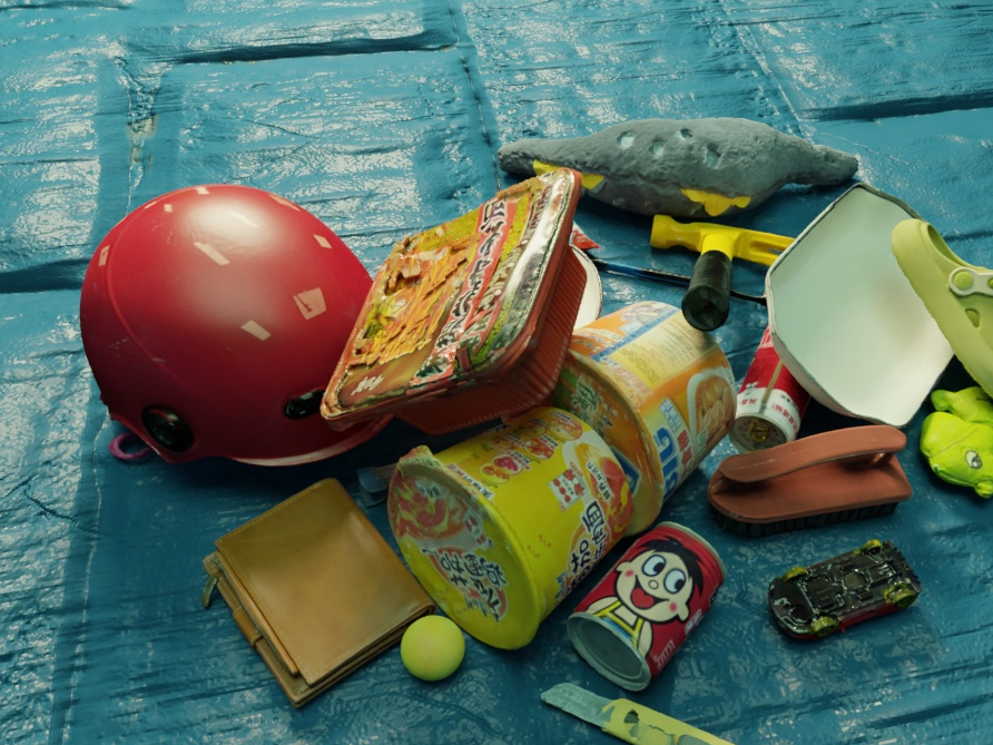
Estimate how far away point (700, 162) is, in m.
0.917
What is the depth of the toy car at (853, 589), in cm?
69.5
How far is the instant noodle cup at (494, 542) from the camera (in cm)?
66.8
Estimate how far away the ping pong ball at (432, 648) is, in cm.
64.8
